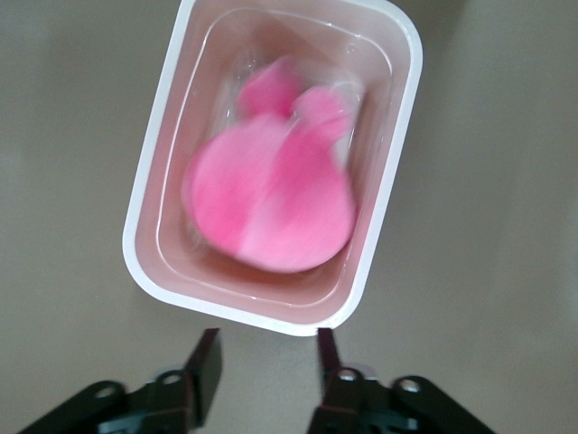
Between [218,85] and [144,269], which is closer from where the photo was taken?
[144,269]

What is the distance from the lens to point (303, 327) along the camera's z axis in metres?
0.327

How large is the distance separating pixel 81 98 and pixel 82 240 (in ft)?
0.626

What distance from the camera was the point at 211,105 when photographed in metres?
0.437

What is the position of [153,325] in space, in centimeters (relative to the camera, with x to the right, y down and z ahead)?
(-18.9, 14.7, 47.6)

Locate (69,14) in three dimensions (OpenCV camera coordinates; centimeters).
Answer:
(-29.7, -27.3, 46.2)

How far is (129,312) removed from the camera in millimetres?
475

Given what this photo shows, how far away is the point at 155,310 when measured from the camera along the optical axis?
0.475 meters

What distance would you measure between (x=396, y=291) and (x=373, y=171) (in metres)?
0.201

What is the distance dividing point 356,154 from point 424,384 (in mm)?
372

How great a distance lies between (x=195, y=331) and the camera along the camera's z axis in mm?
476

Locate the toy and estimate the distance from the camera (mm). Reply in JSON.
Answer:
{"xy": [271, 203], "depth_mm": 345}

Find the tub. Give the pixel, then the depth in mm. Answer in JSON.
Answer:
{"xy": [144, 271], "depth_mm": 326}

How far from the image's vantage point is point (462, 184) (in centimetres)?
46.9

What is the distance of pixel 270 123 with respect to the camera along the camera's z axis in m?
0.354

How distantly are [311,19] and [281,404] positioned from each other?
48.3 centimetres

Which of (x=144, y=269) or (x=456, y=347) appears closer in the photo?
(x=144, y=269)

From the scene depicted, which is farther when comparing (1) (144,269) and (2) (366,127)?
(2) (366,127)

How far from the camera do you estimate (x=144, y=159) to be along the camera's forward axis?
1.049ft
